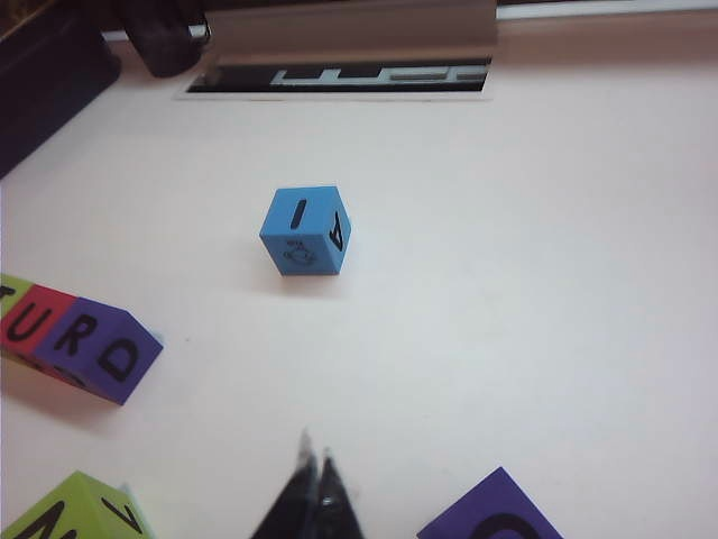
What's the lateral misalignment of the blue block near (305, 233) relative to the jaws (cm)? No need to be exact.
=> left: 4
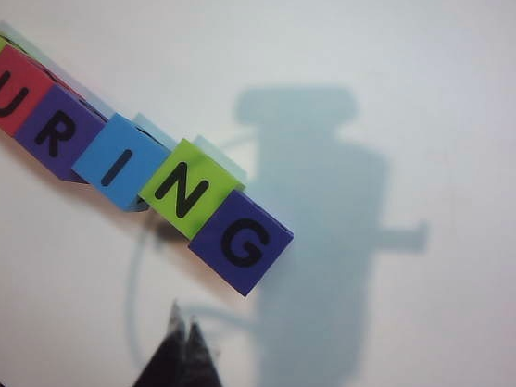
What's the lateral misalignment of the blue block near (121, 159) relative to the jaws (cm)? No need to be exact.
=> left: 7
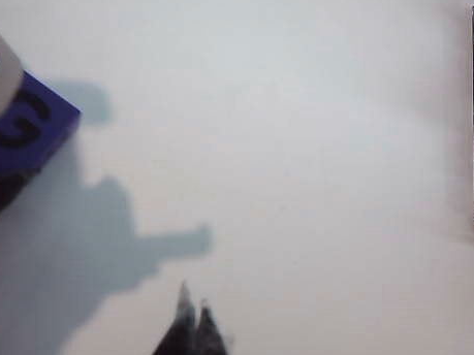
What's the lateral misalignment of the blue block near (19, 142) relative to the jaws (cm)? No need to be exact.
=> left: 11
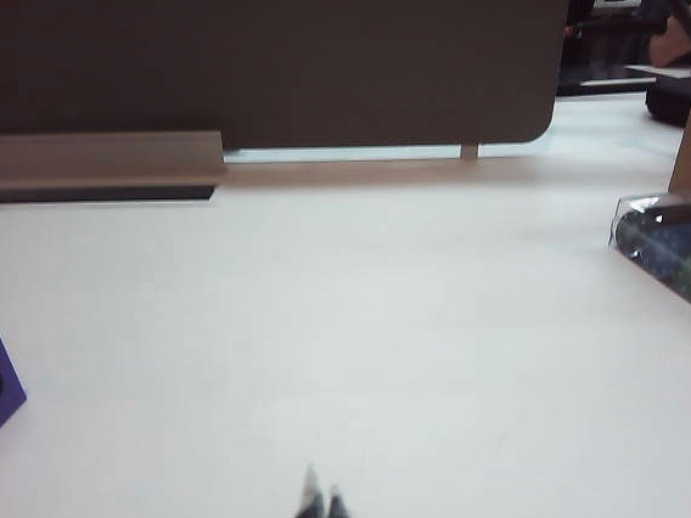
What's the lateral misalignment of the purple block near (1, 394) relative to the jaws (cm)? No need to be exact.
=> left: 21
